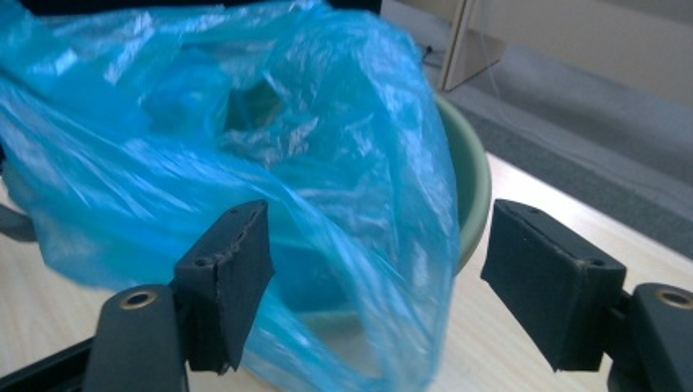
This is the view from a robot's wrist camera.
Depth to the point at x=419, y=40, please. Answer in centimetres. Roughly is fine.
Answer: ~216 centimetres
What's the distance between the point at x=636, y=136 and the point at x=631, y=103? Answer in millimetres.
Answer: ~293 millimetres
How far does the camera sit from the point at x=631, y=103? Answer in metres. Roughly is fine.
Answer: ~1.82 metres
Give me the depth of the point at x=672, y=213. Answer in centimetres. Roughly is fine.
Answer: ~132 centimetres
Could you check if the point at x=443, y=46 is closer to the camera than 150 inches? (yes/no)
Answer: yes
